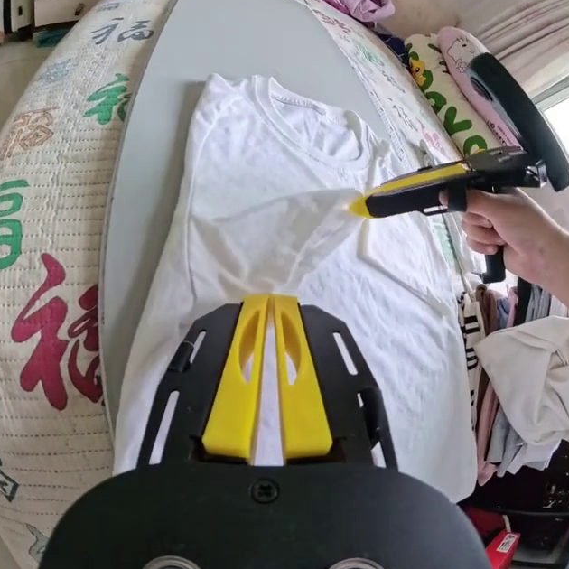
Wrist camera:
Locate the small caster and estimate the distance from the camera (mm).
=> not found
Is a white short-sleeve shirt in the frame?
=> yes
